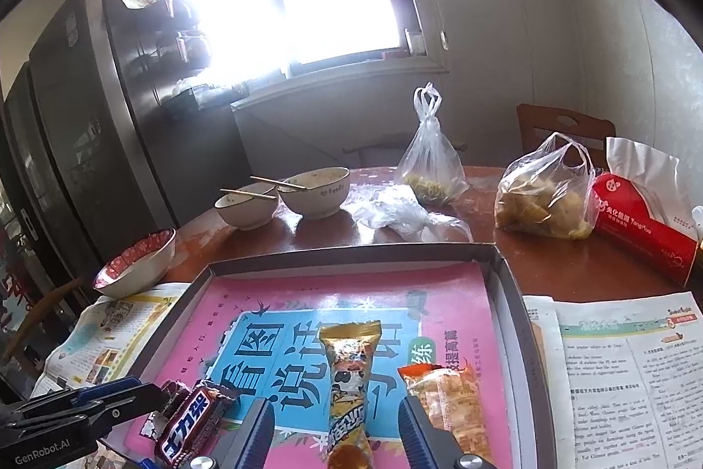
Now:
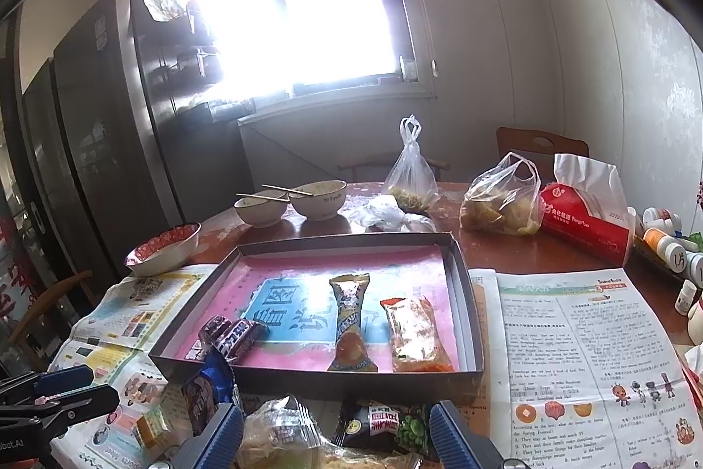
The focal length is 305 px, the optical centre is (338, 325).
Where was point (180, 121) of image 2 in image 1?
[164, 111]
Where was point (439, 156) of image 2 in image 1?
[454, 135]
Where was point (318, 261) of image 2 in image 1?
[311, 284]
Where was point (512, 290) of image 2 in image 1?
[575, 331]
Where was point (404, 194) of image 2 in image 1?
[423, 182]
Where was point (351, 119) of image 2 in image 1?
[355, 98]
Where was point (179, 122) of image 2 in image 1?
[163, 112]
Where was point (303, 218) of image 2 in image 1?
[297, 216]
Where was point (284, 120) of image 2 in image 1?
[282, 102]
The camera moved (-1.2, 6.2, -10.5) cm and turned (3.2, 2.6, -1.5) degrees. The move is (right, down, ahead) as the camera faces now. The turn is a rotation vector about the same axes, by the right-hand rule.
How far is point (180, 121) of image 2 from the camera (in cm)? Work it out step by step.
Same point in image 1: (164, 111)
Lens distortion: too large to triangulate
Estimated depth ≈ 80.9 cm
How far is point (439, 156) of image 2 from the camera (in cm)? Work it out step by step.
Same point in image 1: (454, 135)
Lens distortion: too large to triangulate
Estimated depth ≈ 115.0 cm
